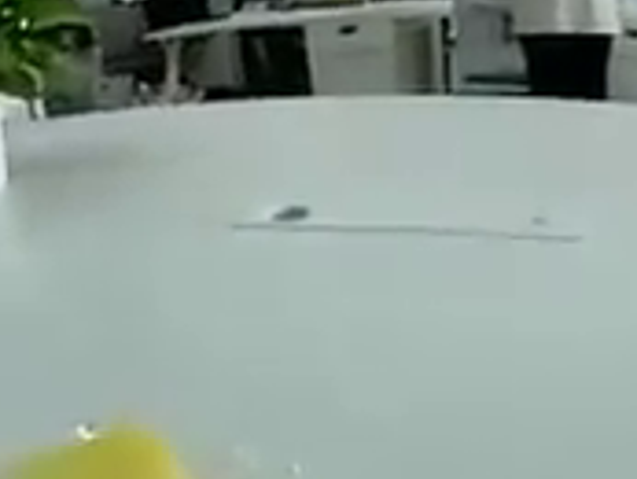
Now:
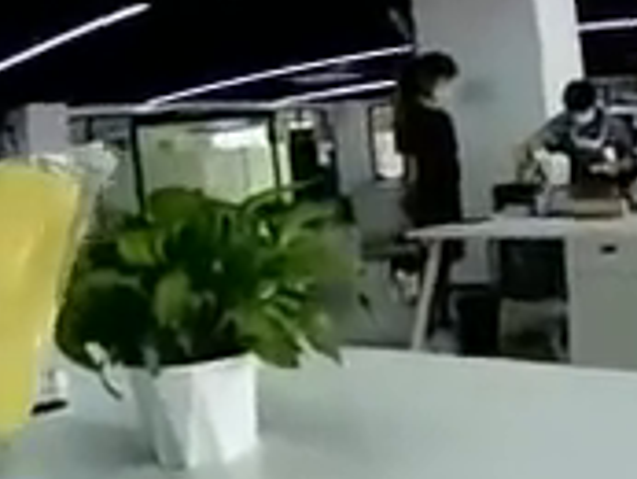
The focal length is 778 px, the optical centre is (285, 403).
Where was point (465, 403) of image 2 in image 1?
[206, 128]
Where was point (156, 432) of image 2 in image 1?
out of view
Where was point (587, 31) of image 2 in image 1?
out of view
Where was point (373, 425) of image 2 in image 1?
[118, 158]
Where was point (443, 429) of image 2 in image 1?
[185, 150]
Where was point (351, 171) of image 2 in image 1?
out of view
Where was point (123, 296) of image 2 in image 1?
out of view
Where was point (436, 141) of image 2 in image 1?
out of view
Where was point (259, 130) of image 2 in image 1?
out of view
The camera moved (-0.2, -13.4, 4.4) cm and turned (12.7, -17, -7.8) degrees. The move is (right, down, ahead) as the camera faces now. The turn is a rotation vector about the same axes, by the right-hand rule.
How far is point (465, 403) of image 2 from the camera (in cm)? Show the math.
Match in image 1: (206, 128)
Lens distortion: too large to triangulate
Depth by eye ≈ 105.4 cm
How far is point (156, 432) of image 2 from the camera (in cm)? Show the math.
Match in image 1: out of view, so can't triangulate
Depth by eye ≈ 90.8 cm
